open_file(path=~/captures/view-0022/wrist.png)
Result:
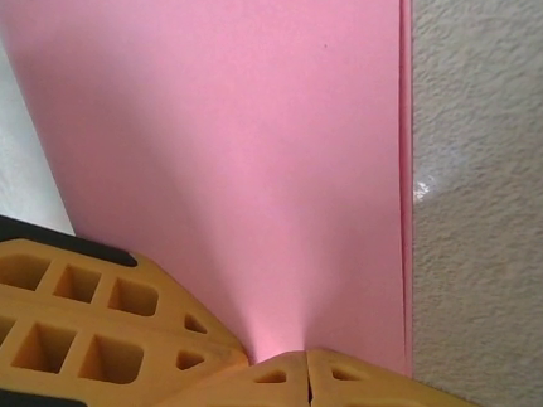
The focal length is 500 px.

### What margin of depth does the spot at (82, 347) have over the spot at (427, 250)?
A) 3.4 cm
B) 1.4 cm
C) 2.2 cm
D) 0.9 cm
A

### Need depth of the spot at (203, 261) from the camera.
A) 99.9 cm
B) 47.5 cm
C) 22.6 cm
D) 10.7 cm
D

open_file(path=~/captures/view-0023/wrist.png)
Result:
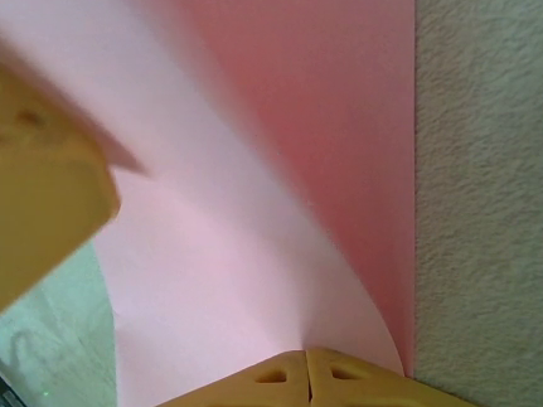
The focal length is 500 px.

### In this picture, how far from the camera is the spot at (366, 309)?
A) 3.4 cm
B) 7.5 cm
B

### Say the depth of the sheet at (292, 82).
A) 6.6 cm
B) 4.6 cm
A

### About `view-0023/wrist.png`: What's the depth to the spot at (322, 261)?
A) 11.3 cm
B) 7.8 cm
B

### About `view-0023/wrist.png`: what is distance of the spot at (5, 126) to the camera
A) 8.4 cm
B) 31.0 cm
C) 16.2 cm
A

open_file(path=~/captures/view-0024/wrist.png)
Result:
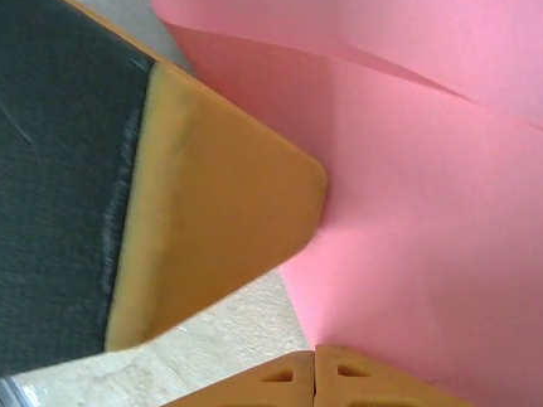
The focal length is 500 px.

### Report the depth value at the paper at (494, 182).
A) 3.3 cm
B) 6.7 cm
B

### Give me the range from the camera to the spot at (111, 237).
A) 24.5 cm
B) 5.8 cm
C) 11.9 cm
B

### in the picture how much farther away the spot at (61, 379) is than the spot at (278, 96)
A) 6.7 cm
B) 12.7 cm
B

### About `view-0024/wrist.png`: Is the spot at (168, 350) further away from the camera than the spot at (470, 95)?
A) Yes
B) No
A

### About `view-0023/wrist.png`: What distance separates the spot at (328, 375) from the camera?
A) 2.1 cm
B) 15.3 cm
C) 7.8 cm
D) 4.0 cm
C

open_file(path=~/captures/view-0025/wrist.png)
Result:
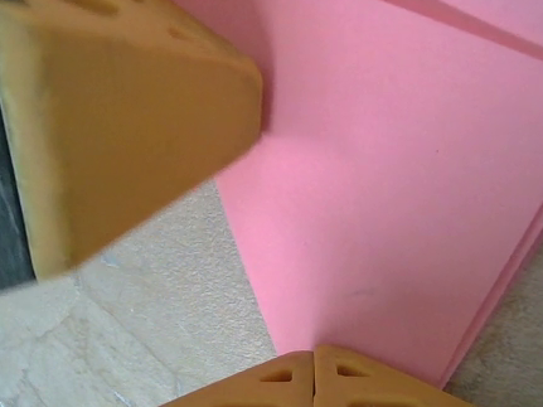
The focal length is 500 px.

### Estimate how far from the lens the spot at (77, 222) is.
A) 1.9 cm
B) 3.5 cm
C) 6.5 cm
C

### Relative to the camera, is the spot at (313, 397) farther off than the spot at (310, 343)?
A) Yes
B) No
B

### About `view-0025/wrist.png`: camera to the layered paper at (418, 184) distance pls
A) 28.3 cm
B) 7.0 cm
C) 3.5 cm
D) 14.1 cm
B

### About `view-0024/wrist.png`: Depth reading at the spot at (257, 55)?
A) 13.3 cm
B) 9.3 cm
B

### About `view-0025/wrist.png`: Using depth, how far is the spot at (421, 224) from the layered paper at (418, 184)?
0.6 cm

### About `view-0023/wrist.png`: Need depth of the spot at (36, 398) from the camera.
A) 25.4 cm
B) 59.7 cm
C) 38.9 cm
C

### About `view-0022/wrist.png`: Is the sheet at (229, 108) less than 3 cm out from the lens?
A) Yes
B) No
B

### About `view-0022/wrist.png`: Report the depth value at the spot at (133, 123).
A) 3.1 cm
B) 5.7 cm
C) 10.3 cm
C

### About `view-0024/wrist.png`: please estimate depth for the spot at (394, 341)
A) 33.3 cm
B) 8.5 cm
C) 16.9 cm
B

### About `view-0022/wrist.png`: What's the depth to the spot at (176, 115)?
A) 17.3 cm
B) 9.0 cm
B

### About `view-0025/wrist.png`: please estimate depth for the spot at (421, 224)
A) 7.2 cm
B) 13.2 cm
A

